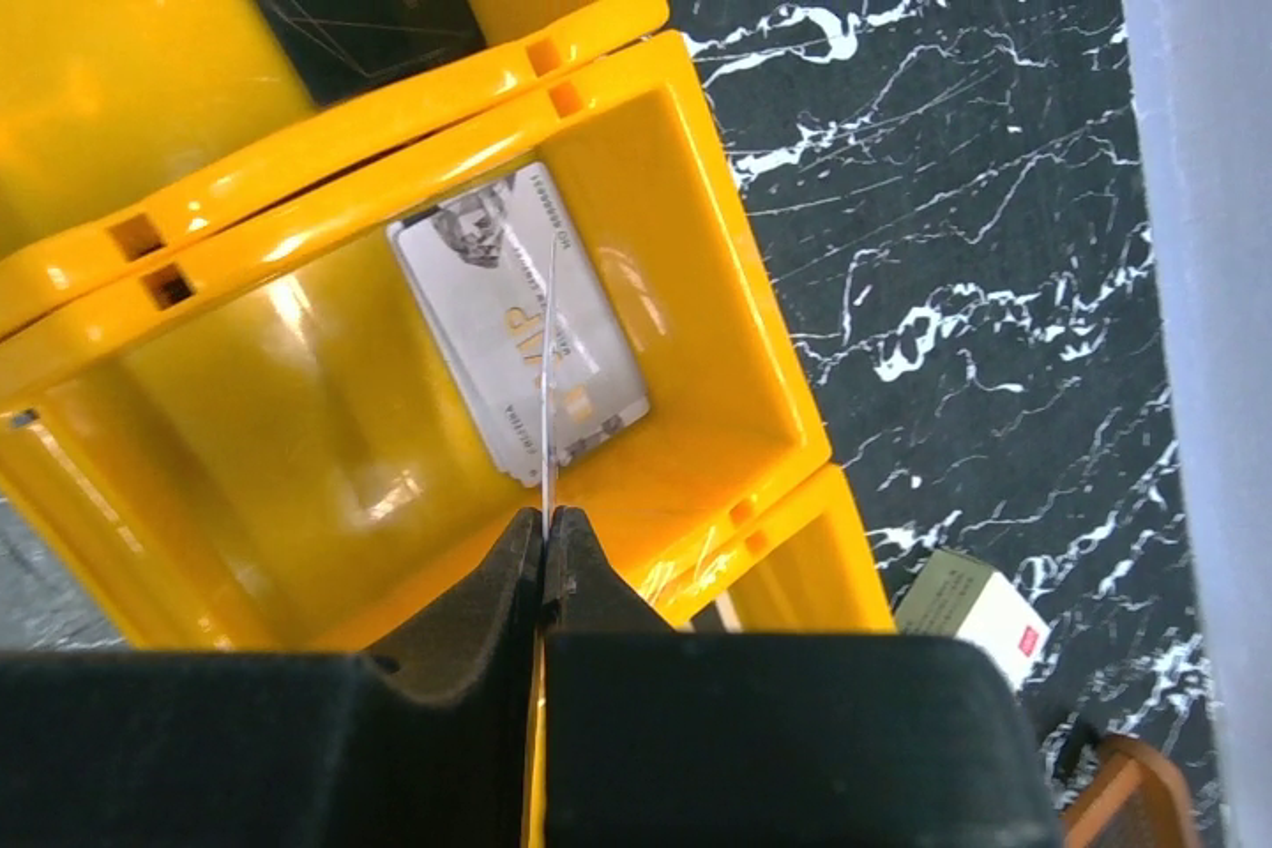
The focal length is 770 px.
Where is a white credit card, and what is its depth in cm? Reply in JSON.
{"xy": [477, 248], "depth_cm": 23.4}
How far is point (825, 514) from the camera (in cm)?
21.8
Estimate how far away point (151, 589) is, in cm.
17.5
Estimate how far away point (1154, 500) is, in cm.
43.2
